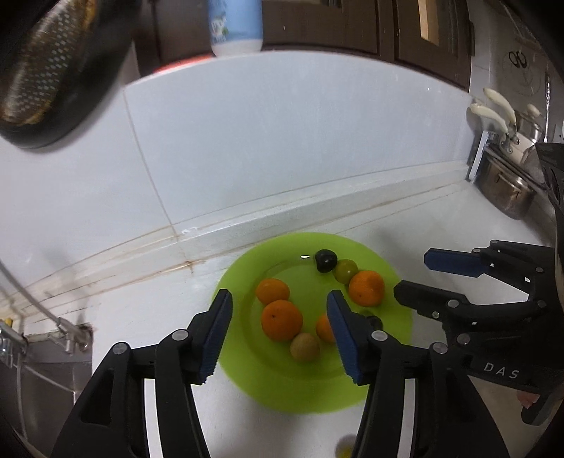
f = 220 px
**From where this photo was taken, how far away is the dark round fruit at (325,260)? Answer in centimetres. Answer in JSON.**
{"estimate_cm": 25.1}

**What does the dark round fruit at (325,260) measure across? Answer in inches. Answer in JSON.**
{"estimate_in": 1.0}

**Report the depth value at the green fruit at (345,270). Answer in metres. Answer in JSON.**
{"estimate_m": 0.238}

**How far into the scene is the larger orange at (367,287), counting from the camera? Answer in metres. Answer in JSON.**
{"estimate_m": 0.207}

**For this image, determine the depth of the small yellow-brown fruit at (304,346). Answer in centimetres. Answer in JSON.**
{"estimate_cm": 17.9}

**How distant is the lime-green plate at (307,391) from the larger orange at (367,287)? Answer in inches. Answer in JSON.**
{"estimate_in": 4.7}

